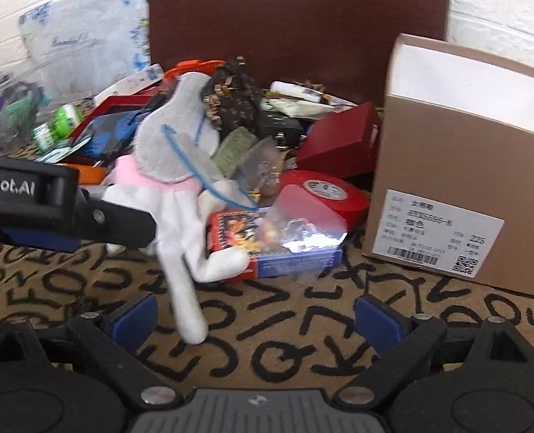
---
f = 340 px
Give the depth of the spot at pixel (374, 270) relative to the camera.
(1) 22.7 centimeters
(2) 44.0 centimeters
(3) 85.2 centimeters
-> 1
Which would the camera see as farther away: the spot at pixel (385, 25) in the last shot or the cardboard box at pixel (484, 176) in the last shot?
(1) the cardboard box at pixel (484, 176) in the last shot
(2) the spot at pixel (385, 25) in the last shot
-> 2
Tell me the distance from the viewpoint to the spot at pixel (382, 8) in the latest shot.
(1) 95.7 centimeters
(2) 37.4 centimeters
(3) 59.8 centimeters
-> 2
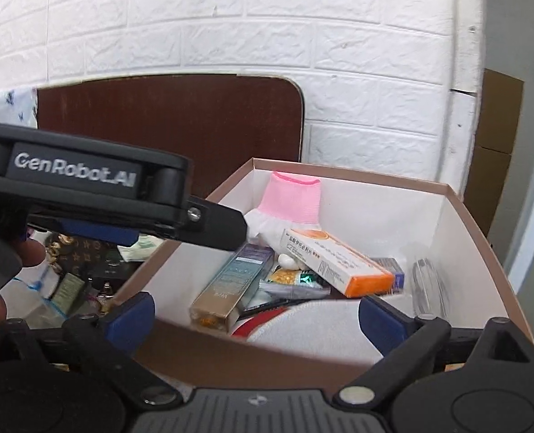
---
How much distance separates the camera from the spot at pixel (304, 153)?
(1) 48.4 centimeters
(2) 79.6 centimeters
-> 1
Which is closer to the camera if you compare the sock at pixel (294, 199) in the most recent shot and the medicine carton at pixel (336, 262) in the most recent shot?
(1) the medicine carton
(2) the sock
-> 1
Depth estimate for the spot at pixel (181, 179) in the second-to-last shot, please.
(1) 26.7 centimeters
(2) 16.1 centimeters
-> 1
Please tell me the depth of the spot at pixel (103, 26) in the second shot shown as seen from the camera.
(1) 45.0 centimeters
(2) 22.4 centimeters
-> 1
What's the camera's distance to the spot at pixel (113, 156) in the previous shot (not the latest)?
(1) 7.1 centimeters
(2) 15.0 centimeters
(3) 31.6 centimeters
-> 3
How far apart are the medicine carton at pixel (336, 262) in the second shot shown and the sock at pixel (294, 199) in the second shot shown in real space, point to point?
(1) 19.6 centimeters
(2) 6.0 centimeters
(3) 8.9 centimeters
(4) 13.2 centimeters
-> 4
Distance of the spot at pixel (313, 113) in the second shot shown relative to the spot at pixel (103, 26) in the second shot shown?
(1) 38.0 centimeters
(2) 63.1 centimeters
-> 1
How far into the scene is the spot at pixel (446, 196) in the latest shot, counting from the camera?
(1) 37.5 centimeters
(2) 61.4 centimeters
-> 1
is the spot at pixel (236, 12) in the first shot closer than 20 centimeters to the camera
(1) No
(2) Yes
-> 1
